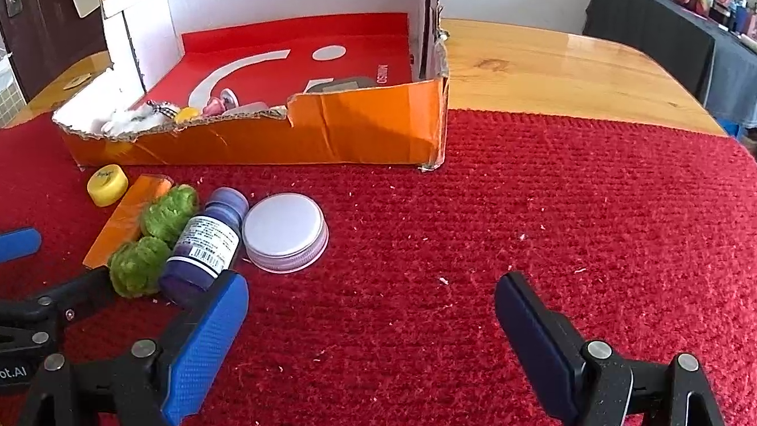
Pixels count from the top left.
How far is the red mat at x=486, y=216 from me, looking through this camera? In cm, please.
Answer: 16.7 centimetres
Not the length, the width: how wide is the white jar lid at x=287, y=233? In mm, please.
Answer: 38 millimetres
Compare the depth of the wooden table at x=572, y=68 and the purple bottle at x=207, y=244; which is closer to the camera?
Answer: The purple bottle
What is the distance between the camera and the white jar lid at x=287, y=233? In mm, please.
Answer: 149 millimetres
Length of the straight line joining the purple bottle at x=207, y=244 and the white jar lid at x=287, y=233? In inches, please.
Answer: 1.4 inches
